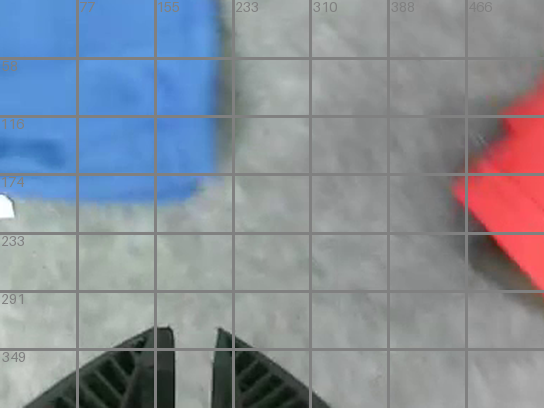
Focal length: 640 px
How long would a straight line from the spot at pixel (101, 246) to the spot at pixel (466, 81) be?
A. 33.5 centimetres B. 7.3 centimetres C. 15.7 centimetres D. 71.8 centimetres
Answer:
C
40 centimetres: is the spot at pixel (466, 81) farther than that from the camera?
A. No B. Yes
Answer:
A
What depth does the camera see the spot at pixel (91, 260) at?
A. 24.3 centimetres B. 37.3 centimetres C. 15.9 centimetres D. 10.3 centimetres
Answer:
A
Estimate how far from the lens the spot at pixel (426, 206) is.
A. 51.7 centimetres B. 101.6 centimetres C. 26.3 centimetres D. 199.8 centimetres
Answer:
C
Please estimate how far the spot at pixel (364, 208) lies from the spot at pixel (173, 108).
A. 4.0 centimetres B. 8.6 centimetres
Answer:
B
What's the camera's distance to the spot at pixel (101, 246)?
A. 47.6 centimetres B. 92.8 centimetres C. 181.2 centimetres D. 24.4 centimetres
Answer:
D
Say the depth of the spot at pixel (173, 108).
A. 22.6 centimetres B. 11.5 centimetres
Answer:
A
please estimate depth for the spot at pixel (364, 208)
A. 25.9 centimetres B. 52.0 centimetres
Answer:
A
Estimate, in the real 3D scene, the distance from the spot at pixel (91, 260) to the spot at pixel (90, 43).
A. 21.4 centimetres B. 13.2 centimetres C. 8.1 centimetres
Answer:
C
